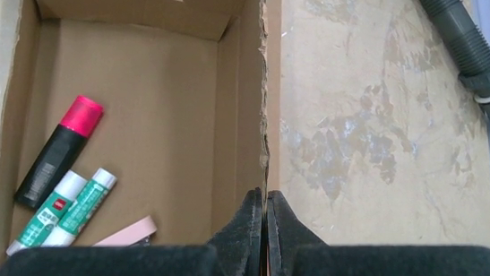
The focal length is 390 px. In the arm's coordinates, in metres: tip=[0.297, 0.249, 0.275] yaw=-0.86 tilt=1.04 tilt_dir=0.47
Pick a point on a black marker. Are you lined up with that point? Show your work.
Black marker: pixel (57, 150)
Where the gripper would land, going straight down: (168, 186)
Gap right in the picture: about -0.101 m
Gap up in the picture: about 0.030 m
Picture right, in the arm's axes = (cos(yaw), sin(yaw)) = (cos(-0.86), sin(-0.86)) = (0.652, -0.758)
Picture up, in the arm's axes = (-sin(yaw), cos(yaw)) = (0.758, 0.652)
Move = gap right * picture right + gap up * picture up = -0.101 * (0.652, -0.758) + 0.030 * (0.758, 0.652) = (-0.043, 0.096) m
Goal = tip + move = (0.297, 0.249) + (-0.043, 0.096) = (0.254, 0.345) m
Length of the move = sqrt((-0.043)^2 + 0.096^2) = 0.105 m
Lined up (within 0.02 m)? 0.105 >= 0.02, so no
